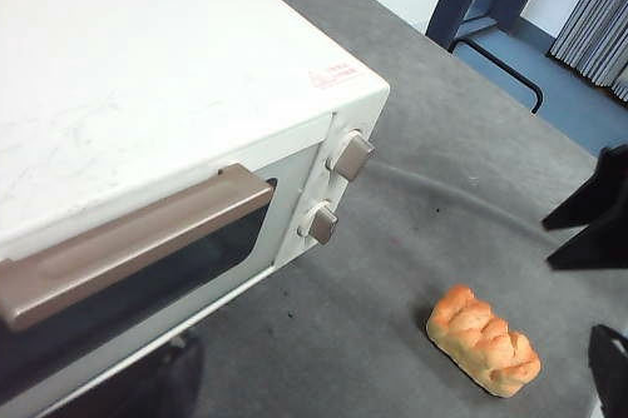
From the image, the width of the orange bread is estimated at 0.058 m.
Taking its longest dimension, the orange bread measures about 0.102 m.
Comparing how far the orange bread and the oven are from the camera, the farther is the orange bread.
